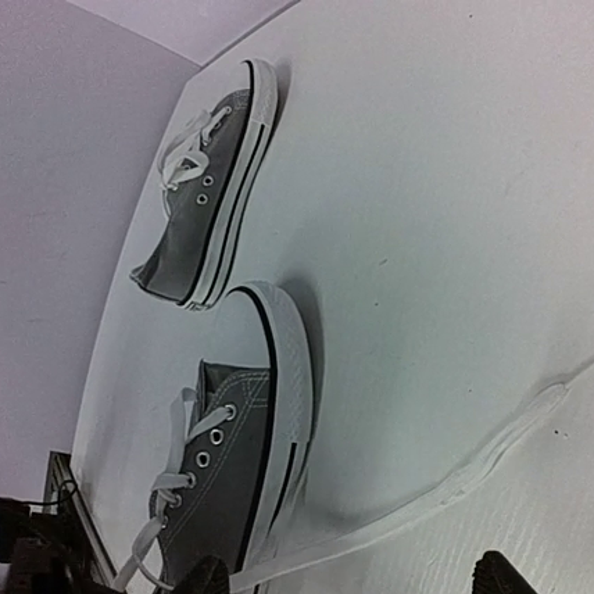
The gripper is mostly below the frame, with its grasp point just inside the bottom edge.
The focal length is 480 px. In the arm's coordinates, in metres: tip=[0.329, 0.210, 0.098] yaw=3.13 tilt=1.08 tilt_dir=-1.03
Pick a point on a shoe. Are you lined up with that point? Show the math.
Shoe: pixel (210, 165)
Spot straight below the gripper: (545, 538)
Error right in the picture: about -0.217 m
Error up in the picture: about 0.287 m
Picture right, in the arm's axes = (cos(yaw), sin(yaw)) = (cos(3.13), sin(3.13)) = (-1.000, 0.012)
Picture up, in the arm's axes = (-sin(yaw), cos(yaw)) = (-0.012, -1.000)
Move = error right * picture right + error up * picture up = -0.217 * (-1.000, 0.012) + 0.287 * (-0.012, -1.000) = (0.214, -0.290) m
New position = tip + move = (0.329, 0.210) + (0.214, -0.290) = (0.543, -0.080) m
Length of the move = sqrt(0.214^2 + (-0.290)^2) = 0.360 m
Lined up (within 0.02 m)? 0.360 >= 0.02, so no
